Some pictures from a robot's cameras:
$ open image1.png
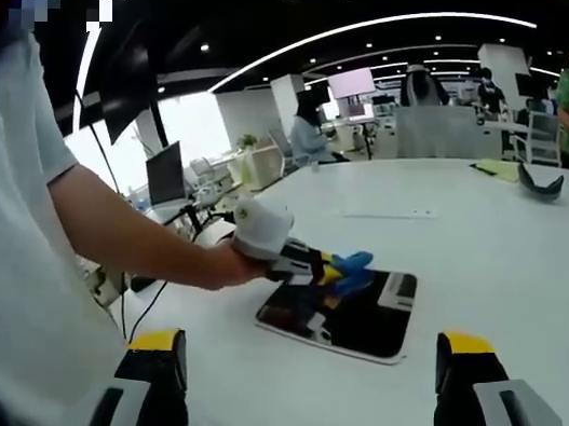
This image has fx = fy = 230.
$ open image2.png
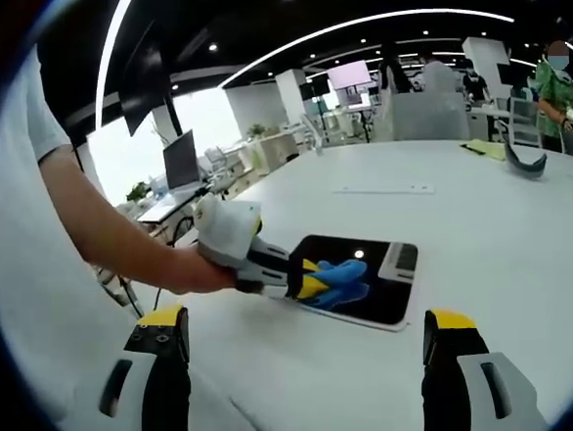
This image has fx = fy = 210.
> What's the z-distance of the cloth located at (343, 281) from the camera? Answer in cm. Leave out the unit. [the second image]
26.5
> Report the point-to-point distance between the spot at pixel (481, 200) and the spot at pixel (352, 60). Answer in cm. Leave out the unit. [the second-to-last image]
629.2
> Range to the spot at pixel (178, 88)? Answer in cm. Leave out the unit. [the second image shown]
369.8
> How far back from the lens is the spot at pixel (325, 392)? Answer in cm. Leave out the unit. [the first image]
19.4
